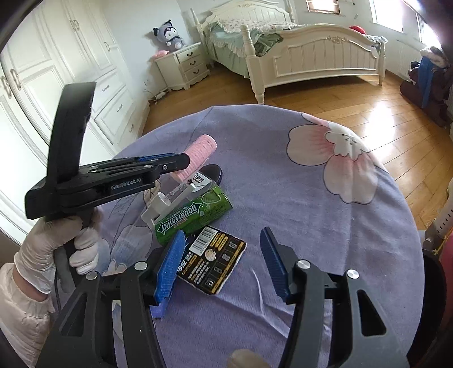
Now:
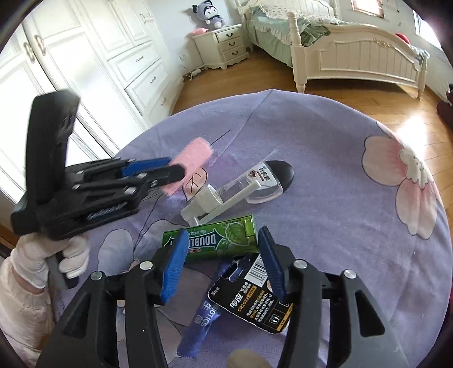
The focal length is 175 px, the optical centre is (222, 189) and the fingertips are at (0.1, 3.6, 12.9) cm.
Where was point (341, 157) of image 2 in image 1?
[267, 150]
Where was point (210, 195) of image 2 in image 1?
[160, 200]
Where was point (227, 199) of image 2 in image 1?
[172, 201]
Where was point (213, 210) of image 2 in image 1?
[163, 211]
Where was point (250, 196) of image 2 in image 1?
[190, 195]
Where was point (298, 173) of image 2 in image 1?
[228, 171]
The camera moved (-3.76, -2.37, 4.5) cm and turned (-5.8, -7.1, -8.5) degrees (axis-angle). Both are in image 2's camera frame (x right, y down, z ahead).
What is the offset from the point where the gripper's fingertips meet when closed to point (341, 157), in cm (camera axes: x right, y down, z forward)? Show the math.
In image 1: (267, 150)
Lens distortion: too large to triangulate
Depth ≈ 15.4 cm
Right of the camera ≈ 12.9 cm
Down from the camera ≈ -3.4 cm
From the fingertips = (right, down, depth) - fingertips = (12.9, -3.4, 15.4) - (0.1, 3.6, 12.9) = (12.8, -7.0, 2.5) cm
Would the fingertips close on that exact spot? no
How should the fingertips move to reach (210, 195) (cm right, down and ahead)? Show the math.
In image 1: (160, 200)
Lens distortion: too large to triangulate
Depth ≈ 16.4 cm
Right of the camera = (x - centre x) × depth / focal length = (210 - 222) × 16.4 / 175 = -1.1 cm
Down from the camera = (y - centre y) × depth / focal length = (195 - 189) × 16.4 / 175 = 0.6 cm
From the fingertips = (right, down, depth) - fingertips = (-1.1, 0.6, 16.4) - (0.1, 3.6, 12.9) = (-1.2, -3.0, 3.5) cm
Would the fingertips close on that exact spot? no
